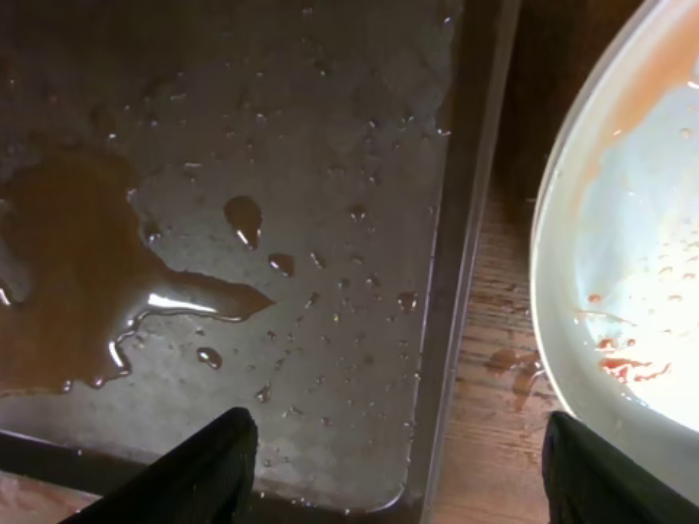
With respect to the fingers, the brownish puddle at (x=66, y=277) is located on the left.
To be level with the brownish puddle at (x=66, y=277), the gripper must still advance 109 mm.
